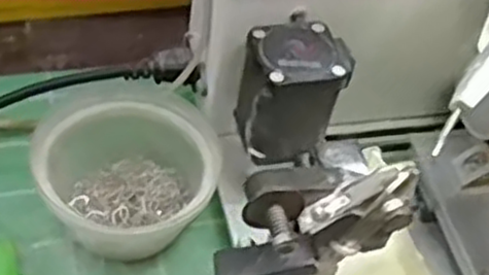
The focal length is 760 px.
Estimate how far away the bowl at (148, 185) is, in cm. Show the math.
Edges: (29, 164), (221, 164)
Actual size ≈ 10.8 cm
Size in the image = 221 − 29 = 192 px
Distance from the camera = focal length × actual size ÷ size in the image = 760 × 10.8 ÷ 192 = 42.8 cm
